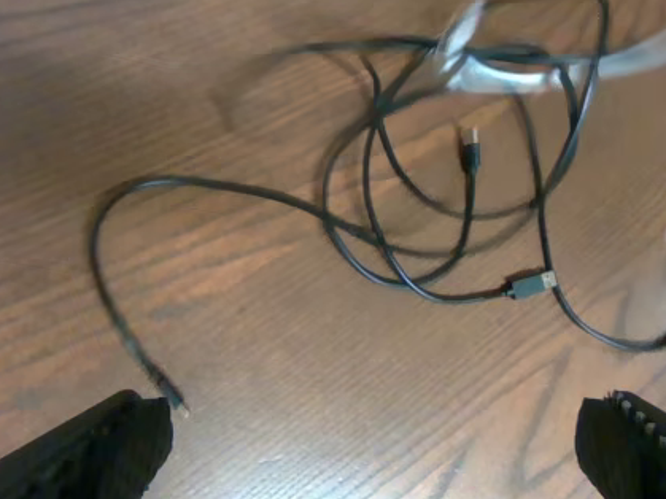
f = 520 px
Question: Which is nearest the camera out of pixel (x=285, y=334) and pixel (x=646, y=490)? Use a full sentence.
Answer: Between pixel (x=285, y=334) and pixel (x=646, y=490), the one more in the foreground is pixel (x=646, y=490).

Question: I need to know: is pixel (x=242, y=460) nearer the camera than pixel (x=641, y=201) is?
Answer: yes

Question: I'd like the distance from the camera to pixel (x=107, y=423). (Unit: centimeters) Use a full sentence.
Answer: Looking through the camera, pixel (x=107, y=423) is about 8.6 centimetres away.

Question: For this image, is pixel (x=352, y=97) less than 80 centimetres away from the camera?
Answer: yes

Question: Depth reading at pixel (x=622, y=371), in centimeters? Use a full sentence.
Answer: The depth of pixel (x=622, y=371) is 39.6 centimetres.

